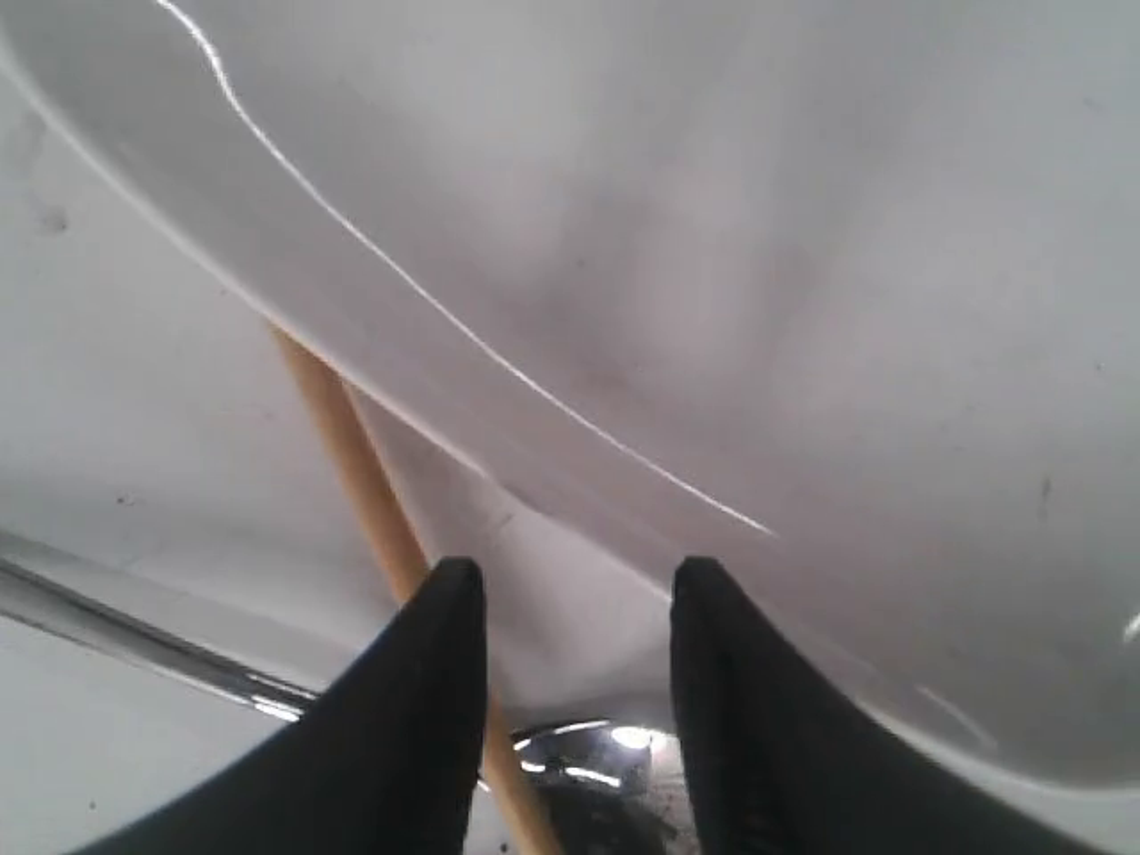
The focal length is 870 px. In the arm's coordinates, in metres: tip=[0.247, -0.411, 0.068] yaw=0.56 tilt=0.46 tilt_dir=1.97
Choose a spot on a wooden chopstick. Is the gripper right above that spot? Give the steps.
Wooden chopstick: pixel (348, 455)
Where the gripper would land: (560, 588)
Offset right in the picture ≈ -0.036 m
Offset up in the picture ≈ 0.023 m
Picture right, in the arm's axes = (cos(yaw), sin(yaw)) = (cos(0.56), sin(0.56)) = (0.847, 0.531)
Picture up, in the arm's axes = (-sin(yaw), cos(yaw)) = (-0.531, 0.847)
Move = offset right × picture right + offset up × picture up = -0.036 × (0.847, 0.531) + 0.023 × (-0.531, 0.847) = (-0.043, 0.000) m
Target = tip + move = (0.247, -0.411) + (-0.043, 0.000) = (0.204, -0.411) m
Distance to move = √((-0.043)² + 0.000²) = 0.043 m
Lined up (within 0.02 m)? 0.043 ≥ 0.02, so no
